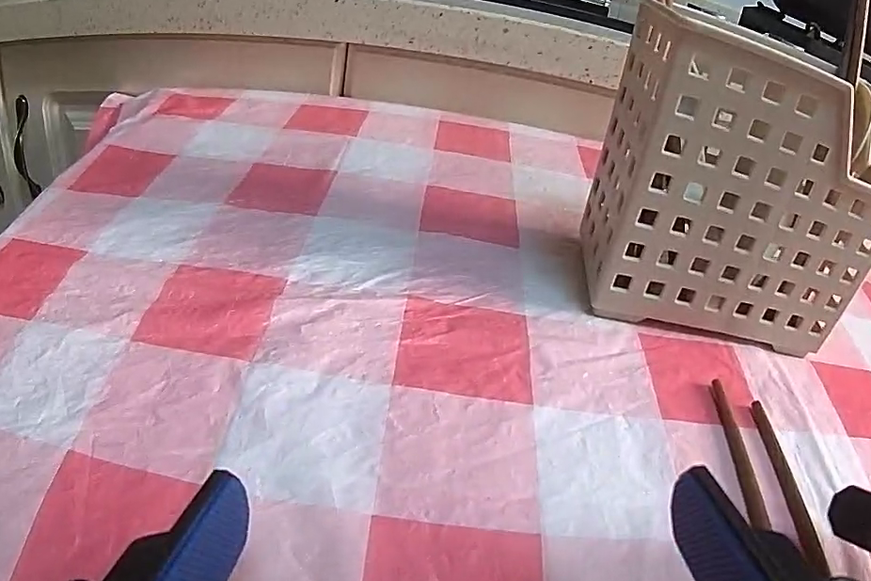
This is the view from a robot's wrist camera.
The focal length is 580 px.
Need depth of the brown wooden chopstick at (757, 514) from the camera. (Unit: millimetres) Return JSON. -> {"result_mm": 196}
